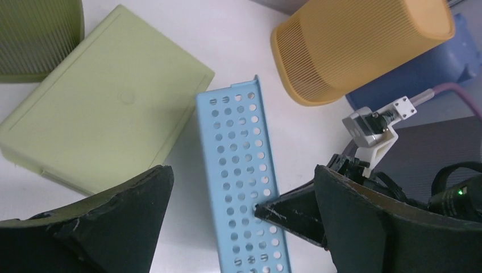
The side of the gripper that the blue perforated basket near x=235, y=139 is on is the left.
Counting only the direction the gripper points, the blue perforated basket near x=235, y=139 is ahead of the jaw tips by eleven centimetres.
